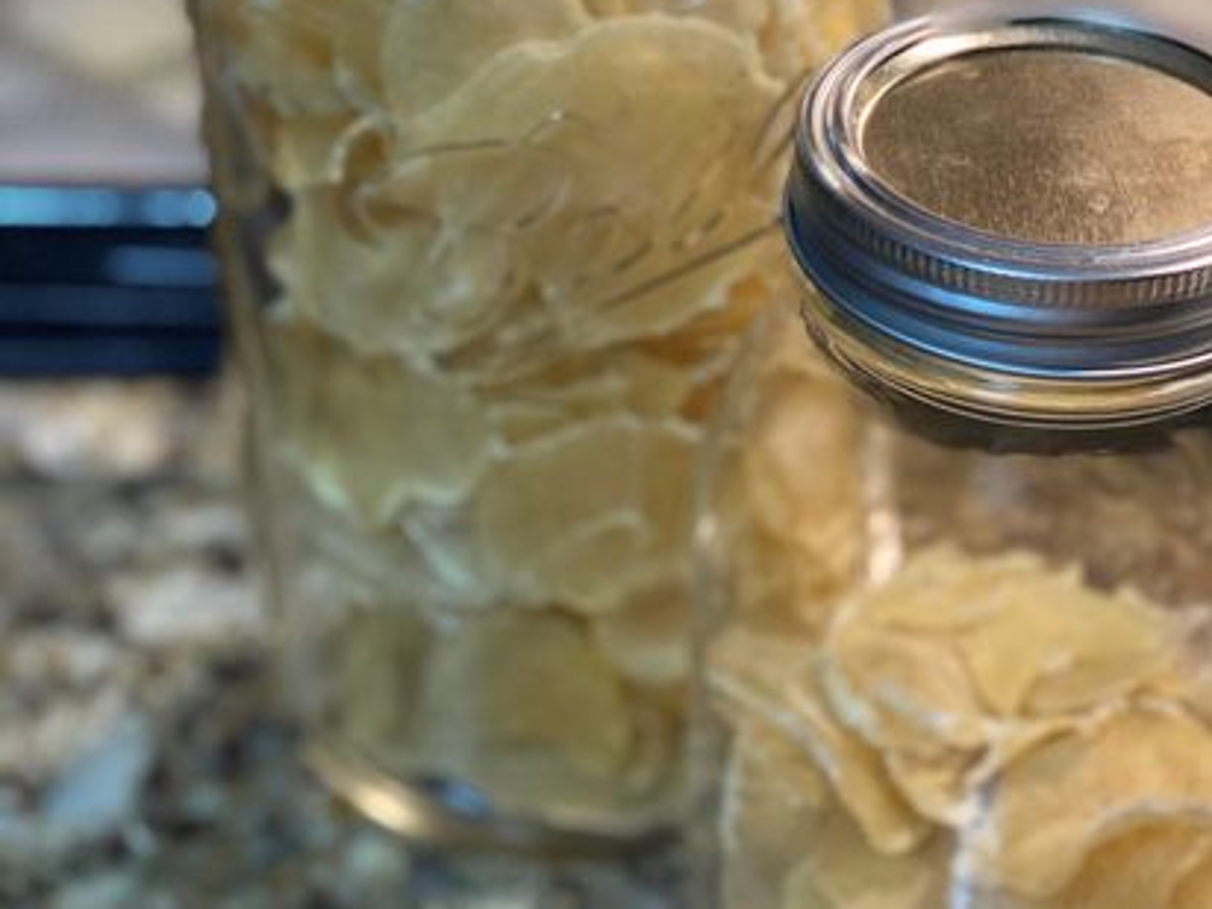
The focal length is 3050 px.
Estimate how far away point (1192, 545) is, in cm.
61.1
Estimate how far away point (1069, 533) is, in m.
0.623
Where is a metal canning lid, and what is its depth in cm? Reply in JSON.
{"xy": [1057, 216], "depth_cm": 49.0}
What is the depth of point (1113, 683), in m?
0.560
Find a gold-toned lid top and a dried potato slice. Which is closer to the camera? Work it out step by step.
Gold-toned lid top: pixel (1063, 148), depth ≈ 50.5 cm
Dried potato slice: pixel (625, 163), depth ≈ 55.7 cm
Depths: 50.5 < 55.7
Closer: gold-toned lid top
